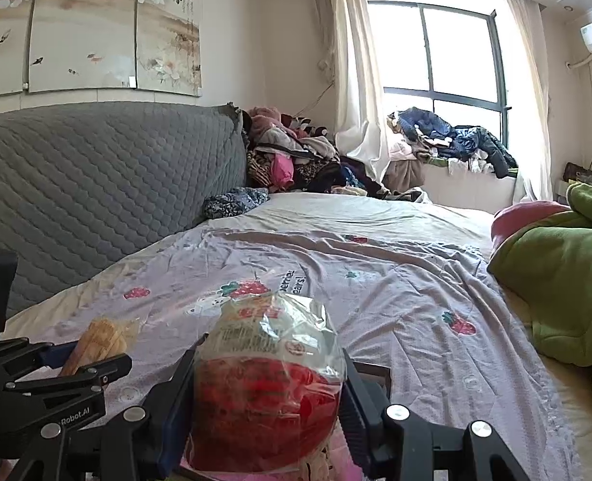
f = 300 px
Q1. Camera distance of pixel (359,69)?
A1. It's roughly 2.21 m from the lens.

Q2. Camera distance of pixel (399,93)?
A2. It's roughly 2.89 m from the lens.

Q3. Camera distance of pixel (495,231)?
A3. It's roughly 0.70 m from the lens.

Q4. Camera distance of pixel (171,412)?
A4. It's roughly 0.07 m from the lens.

